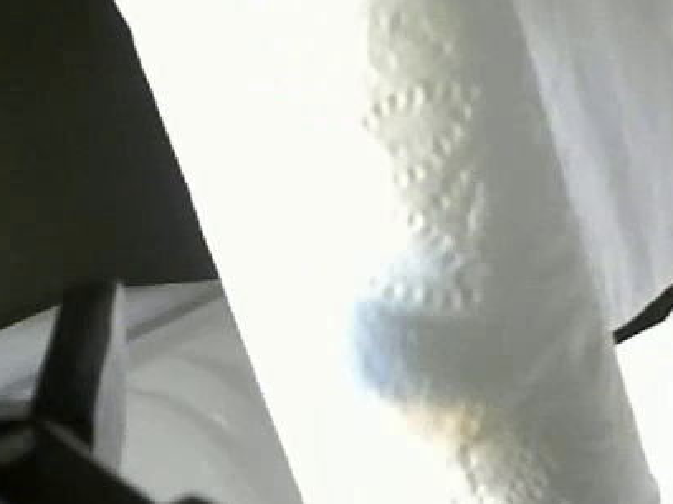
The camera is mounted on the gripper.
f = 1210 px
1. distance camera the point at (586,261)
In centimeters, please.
19.8 centimeters
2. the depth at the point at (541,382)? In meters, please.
0.190 meters
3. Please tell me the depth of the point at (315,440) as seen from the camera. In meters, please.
0.198 meters
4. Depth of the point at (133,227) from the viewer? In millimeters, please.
710 millimeters
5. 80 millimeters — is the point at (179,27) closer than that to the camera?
no
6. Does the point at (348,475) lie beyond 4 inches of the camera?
yes
